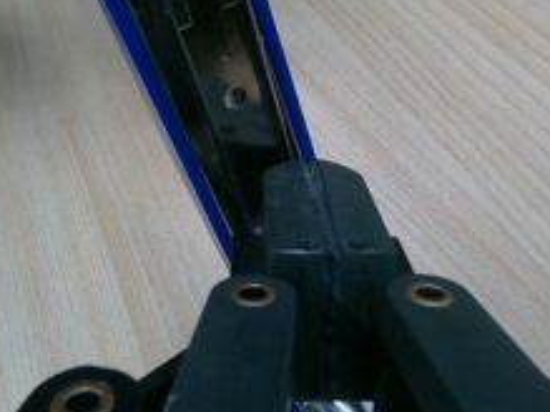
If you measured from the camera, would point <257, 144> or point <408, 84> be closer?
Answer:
Point <257, 144>
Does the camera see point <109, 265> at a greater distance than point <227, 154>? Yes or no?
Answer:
Yes
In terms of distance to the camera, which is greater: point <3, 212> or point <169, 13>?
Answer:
Point <3, 212>
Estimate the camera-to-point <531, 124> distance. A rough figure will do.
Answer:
0.21 m
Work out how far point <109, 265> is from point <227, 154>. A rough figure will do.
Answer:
0.11 m
